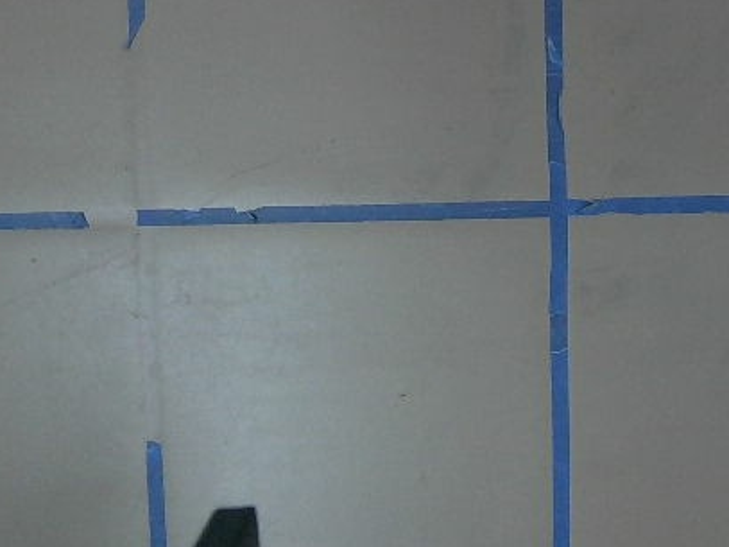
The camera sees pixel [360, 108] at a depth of 18.9 in.
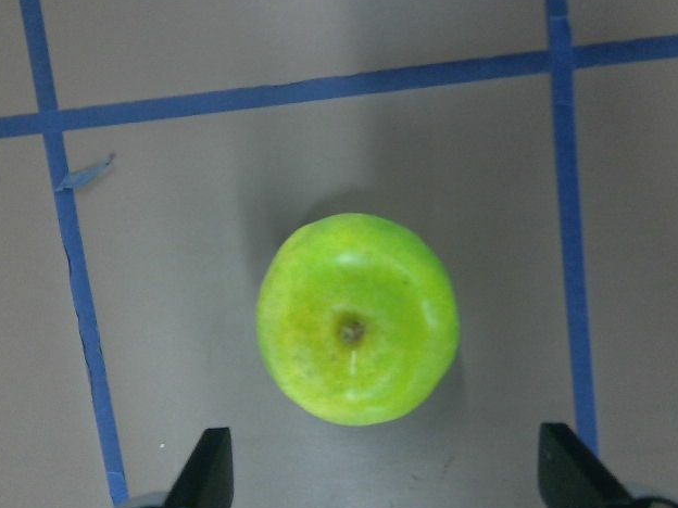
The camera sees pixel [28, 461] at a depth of 9.3 in.
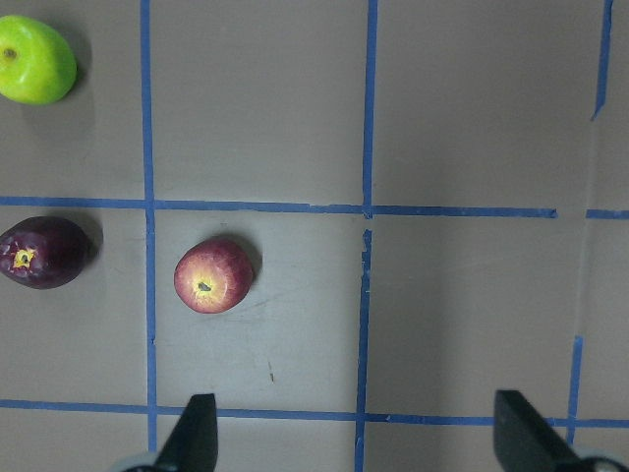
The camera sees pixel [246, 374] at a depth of 20.2 in.
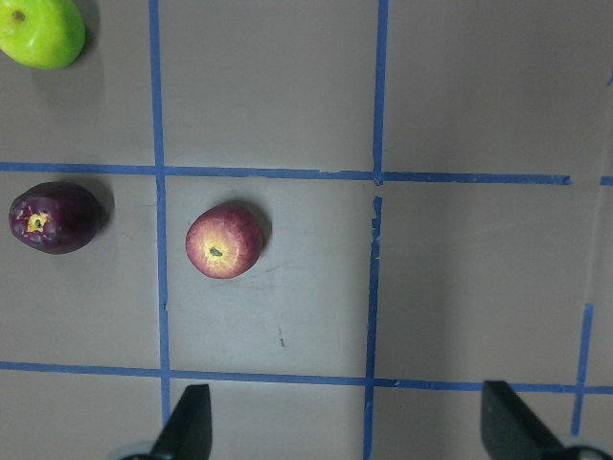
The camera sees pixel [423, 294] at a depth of 19.4 in.
